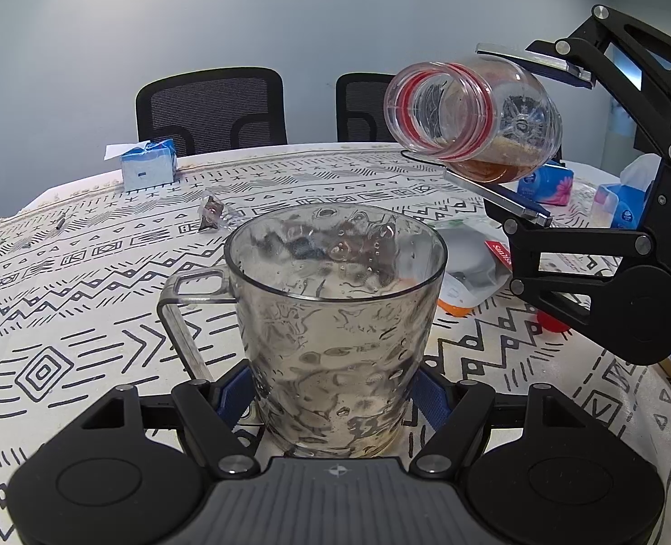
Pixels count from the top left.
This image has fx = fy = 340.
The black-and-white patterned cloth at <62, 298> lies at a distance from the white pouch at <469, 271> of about 366 millimeters.
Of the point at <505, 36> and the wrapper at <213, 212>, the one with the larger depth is the point at <505, 36>.
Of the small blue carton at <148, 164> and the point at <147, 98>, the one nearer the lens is the small blue carton at <148, 164>.
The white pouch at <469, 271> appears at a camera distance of 266 millimeters.
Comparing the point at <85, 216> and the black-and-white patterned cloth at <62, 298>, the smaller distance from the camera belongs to the black-and-white patterned cloth at <62, 298>.
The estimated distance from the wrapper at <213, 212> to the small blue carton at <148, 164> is 294 millimeters.
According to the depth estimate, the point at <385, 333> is 91 millimeters from the camera.
